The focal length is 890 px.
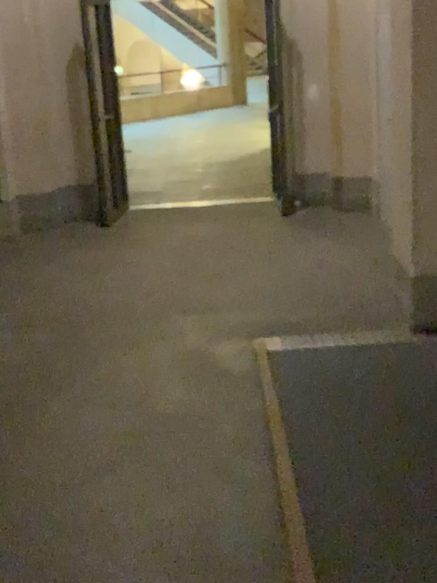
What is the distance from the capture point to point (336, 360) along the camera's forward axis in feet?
15.9

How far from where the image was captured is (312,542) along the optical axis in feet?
9.56

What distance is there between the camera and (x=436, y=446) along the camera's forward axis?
3.59 meters

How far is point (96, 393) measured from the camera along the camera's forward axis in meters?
4.76

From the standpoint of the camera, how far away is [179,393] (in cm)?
472

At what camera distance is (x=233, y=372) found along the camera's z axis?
16.3 ft

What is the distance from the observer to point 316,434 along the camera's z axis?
3.81 meters

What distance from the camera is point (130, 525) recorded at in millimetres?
3519
